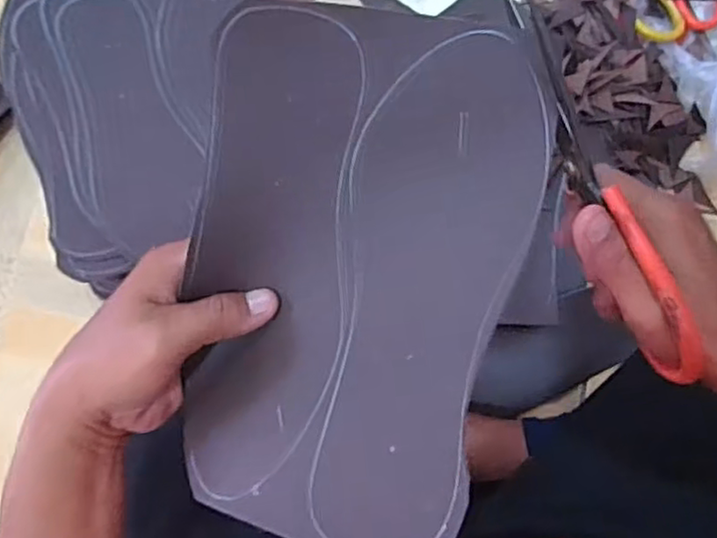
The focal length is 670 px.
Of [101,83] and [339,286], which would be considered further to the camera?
[101,83]

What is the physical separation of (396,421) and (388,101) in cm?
15.5

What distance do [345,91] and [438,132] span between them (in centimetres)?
5.5

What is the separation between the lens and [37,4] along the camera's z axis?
581 mm

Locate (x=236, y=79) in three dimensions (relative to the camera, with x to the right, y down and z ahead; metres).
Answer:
(-0.061, -0.097, 0.343)

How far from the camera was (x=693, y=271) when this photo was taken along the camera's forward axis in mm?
308

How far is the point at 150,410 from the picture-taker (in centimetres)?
37.0

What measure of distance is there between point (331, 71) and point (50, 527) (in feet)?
0.853

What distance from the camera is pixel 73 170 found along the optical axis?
22.78 inches

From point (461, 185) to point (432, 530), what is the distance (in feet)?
0.516

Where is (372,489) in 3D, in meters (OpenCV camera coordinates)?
(0.008, 0.099, 0.310)

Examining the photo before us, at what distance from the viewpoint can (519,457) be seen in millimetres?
507

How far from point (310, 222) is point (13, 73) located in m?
0.394

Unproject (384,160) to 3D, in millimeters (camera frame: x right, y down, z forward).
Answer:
(14, -55, 335)

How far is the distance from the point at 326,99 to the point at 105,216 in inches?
11.62

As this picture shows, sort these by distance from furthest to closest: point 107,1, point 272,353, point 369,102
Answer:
point 107,1 → point 272,353 → point 369,102

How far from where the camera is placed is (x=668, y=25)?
583mm

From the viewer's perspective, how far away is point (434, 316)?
12.83 inches

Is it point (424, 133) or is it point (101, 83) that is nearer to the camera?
point (424, 133)

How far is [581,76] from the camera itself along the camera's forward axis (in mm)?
584

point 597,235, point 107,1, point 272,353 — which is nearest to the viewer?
point 597,235

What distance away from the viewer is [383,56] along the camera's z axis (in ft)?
1.057

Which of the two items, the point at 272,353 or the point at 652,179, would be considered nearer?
the point at 272,353
